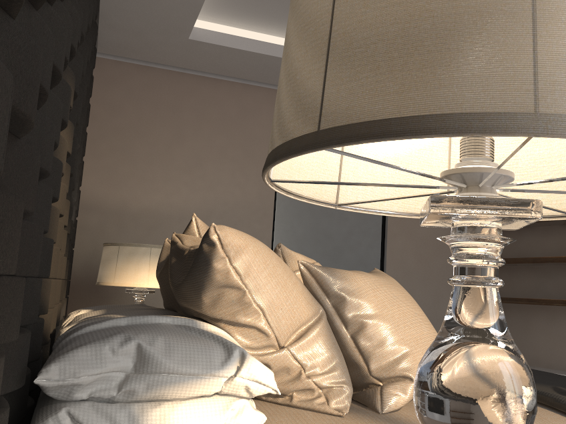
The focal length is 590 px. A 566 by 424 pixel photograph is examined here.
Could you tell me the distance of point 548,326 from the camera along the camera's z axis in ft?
15.0

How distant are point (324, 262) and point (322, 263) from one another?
0.9 inches

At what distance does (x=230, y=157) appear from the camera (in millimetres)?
4565

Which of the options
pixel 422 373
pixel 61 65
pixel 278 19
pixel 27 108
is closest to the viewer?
pixel 422 373

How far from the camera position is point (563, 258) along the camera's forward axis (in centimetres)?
427

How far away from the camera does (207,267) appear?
54.7 inches

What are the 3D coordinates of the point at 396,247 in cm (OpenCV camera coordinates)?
(96, 30, 489)

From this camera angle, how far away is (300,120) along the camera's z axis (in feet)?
1.69

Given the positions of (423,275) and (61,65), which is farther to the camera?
(423,275)

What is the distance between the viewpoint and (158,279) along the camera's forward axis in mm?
2155

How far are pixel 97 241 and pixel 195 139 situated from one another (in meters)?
1.02

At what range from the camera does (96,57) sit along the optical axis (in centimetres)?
436

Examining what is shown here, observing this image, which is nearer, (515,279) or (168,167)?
(168,167)

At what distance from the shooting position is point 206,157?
14.8 feet

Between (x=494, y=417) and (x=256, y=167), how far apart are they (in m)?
4.14

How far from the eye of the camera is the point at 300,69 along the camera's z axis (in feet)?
1.76

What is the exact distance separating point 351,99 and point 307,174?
0.97 ft

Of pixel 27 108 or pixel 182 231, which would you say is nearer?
pixel 27 108

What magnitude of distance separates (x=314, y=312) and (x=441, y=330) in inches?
36.8

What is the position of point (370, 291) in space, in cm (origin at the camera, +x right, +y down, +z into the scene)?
(24, 22, 160)

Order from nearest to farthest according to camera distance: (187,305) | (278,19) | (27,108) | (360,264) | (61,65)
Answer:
(27,108), (61,65), (187,305), (278,19), (360,264)

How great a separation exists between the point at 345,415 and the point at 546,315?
3.82 meters

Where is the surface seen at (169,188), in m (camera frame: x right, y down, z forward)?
(-0.82, -0.17, 4.41)
